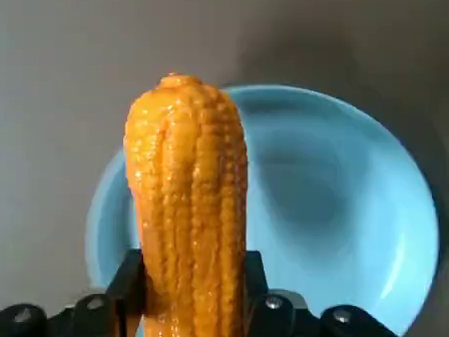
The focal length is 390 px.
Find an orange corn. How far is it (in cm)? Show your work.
Position in the image: (185, 149)
Endpoints: (139, 224), (244, 220)
Size in the image = sqrt((244 - 139)**2 + (224 - 220)**2) = 105 px
Physical size ~ 3.6 cm
Depth = focal length * physical size / size in the image = 390 * 3.6 / 105 = 13.4 cm
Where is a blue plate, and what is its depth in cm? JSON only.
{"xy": [343, 227], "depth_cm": 21.2}
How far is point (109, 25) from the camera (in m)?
0.195
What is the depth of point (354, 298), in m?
0.222
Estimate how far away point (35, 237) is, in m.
0.223
